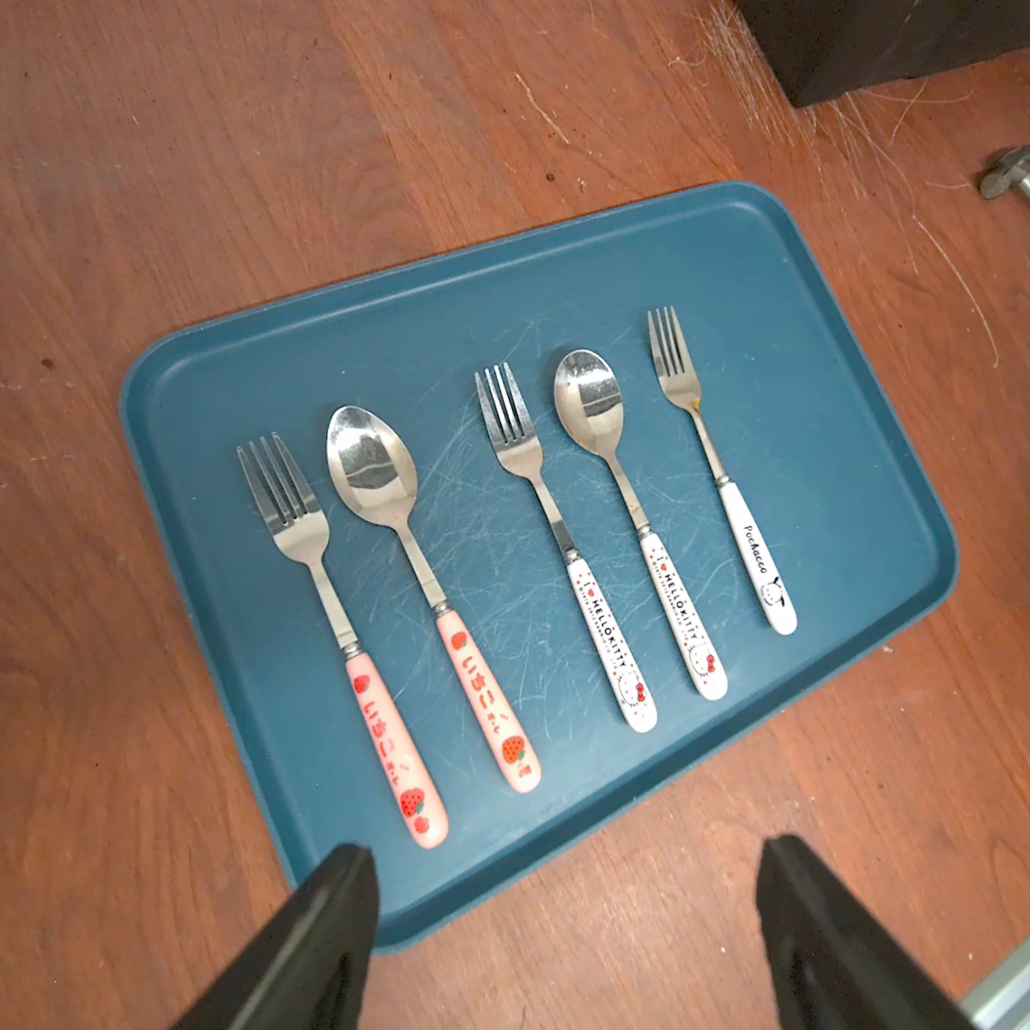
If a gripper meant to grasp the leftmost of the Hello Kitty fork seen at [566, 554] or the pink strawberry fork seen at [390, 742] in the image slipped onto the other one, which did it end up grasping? the Hello Kitty fork
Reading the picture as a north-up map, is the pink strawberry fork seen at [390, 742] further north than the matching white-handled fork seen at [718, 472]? no
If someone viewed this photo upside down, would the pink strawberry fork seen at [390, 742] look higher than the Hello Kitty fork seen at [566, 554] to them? yes
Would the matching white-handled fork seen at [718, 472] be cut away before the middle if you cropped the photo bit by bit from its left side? no
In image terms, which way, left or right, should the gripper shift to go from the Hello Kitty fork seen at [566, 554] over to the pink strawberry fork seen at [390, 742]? left
